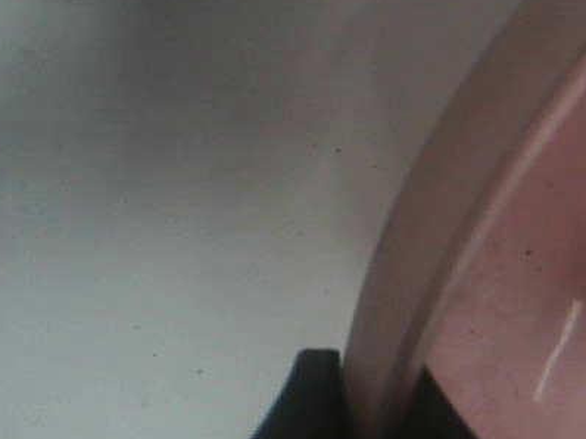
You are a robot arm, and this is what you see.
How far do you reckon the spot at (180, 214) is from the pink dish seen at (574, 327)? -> 10.5 cm.
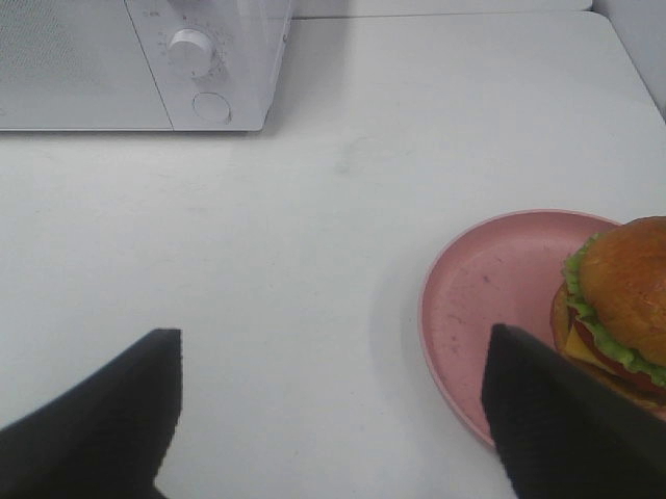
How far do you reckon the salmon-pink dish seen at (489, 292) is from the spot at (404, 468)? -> 14.5 cm.
